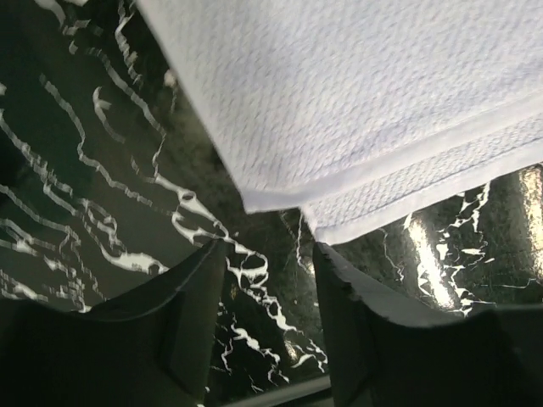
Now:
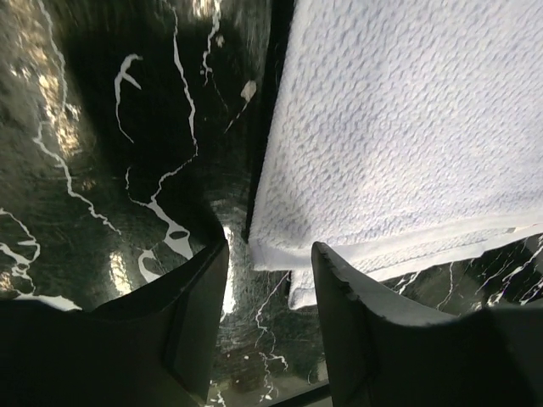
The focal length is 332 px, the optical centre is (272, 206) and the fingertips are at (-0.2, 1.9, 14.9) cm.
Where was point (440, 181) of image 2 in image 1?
[408, 76]
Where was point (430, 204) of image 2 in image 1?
[415, 105]
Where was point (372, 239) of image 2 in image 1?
[360, 161]
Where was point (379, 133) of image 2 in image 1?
[284, 60]
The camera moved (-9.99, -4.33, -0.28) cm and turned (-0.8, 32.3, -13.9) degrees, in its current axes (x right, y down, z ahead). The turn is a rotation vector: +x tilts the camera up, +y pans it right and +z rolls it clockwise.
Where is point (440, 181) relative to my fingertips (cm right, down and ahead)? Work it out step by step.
Same point in image 1: (408, 76)
Lens distortion: small
Corrected for the turn = (408, 76) rotated by (0.8, -32.3, 13.9) degrees = (241, 93)
Shift in x = 241 - 440 = -199 px
Pixels from centre = 241 - 272 = -31 px
Depth = (focal length * move right - pixels from centre * move ahead) / shift = (332 * (-9.99) - (-31) * (-0.28)) / (-199) = (-3316.68 - 8.68) / (-199) = -3325.36 / (-199) = 16.7 cm
Right of the camera = (x - centre x) * depth / focal length = (440 - 272) * 16.7 / 332 = 8.5 cm
Down from the camera = (y - centre y) * depth / focal length = (181 - 206) * 16.7 / 332 = -1.3 cm
Offset = (right, down, depth) - fingertips = (8.5, -1.3, 16.7) - (-0.2, 1.9, 14.9) = (8.7, -3.2, 1.8) cm
If I closed now, would that point be between the fingertips? no
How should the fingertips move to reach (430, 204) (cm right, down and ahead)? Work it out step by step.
Same point in image 1: (415, 105)
Lens distortion: small
Corrected for the turn = (415, 105) rotated by (0.8, -32.3, 13.9) degrees = (240, 121)
Shift in x = 240 - 430 = -190 px
Pixels from centre = 240 - 272 = -32 px
Depth = (focal length * move right - pixels from centre * move ahead) / shift = (332 * (-9.99) - (-32) * (-0.28)) / (-190) = (-3316.68 - 8.96) / (-190) = -3325.64 / (-190) = 17.5 cm
Right of the camera = (x - centre x) * depth / focal length = (430 - 272) * 17.5 / 332 = 8.3 cm
Down from the camera = (y - centre y) * depth / focal length = (204 - 206) * 17.5 / 332 = -0.1 cm
Offset = (right, down, depth) - fingertips = (8.3, -0.1, 17.5) - (-0.2, 1.9, 14.9) = (8.5, -2.0, 2.6) cm
If I closed now, would that point be between the fingertips? no
